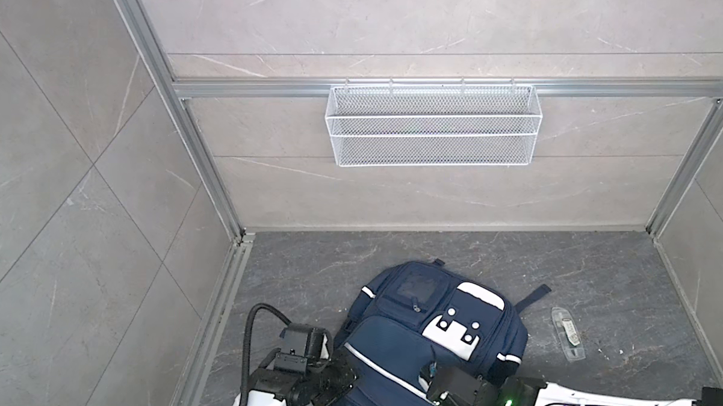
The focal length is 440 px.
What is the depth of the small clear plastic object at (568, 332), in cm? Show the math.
Edges: (554, 305), (581, 359)
Physical size ≈ 14.2 cm
Apparent size = sqrt((581 - 554)^2 + (359 - 305)^2) = 60 px
Depth = focal length * physical size / apparent size = 440 * 14.2 / 60 = 104.1 cm
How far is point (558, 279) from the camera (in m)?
1.127
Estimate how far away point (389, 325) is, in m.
0.924
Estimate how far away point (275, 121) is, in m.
1.011
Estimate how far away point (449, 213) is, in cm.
123.6
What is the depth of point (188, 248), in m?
1.025
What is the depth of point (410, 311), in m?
0.958
